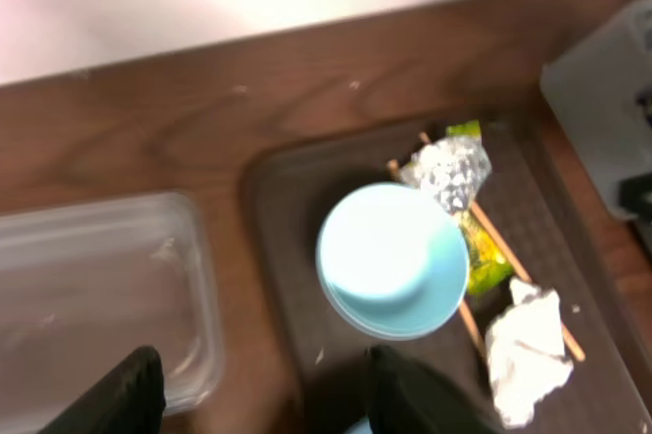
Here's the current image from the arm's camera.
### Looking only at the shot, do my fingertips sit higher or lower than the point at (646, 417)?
higher

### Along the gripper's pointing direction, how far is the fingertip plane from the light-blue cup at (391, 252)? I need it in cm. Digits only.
26.2

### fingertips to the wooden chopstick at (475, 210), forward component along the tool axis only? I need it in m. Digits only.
0.292

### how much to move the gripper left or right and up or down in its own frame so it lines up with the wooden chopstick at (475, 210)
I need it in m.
0.194 to the right; 0.104 down

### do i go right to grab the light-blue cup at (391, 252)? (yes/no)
yes

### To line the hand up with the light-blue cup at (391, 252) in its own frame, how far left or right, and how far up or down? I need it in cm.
11.2 to the right; 13.1 down

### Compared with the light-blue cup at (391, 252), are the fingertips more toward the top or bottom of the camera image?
bottom

